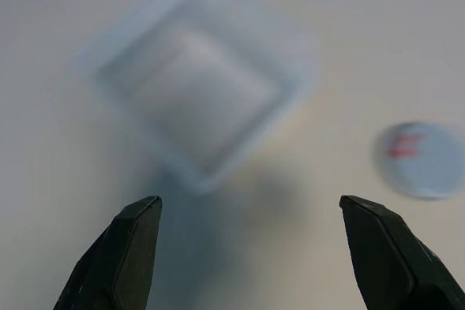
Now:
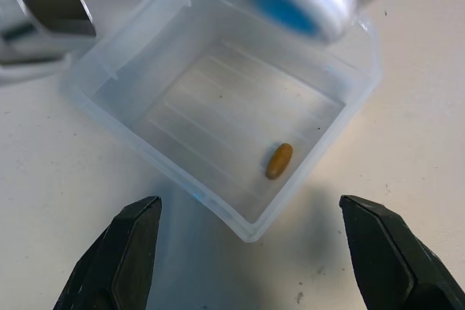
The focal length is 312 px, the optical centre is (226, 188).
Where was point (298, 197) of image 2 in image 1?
[244, 159]
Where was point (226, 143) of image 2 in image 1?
[193, 111]
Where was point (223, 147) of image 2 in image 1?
[190, 114]
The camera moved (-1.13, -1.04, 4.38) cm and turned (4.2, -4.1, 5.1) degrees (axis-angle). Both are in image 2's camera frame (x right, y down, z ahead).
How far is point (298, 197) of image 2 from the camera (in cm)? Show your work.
Same point in image 1: (244, 159)
Lens distortion: small
Without the rotation = (244, 159) rotated by (-4.2, 4.1, -5.1) degrees = (265, 179)
Disparity in x = 265 − 298 = -33 px
Pixels from centre = 265 − 226 = 39 px
Depth = (focal length × move right − pixels from centre × move ahead) ÷ disparity = (312 × (-1.13) − 39 × 4.38) ÷ (-33) = (-352.56 − 170.82) ÷ (-33) = -523.38 ÷ (-33) = 15.9 cm
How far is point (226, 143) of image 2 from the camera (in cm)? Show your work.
Same point in image 1: (193, 111)
Lens distortion: small
Without the rotation = (193, 111) rotated by (-4.2, 4.1, -5.1) degrees = (210, 137)
Disparity in x = 210 − 226 = -16 px
Pixels from centre = 210 − 226 = -16 px
Depth = (focal length × move right − pixels from centre × move ahead) ÷ disparity = (312 × (-1.13) − (-16) × 4.38) ÷ (-16) = (-352.56 − (-70.08)) ÷ (-16) = -282.48 ÷ (-16) = 17.7 cm
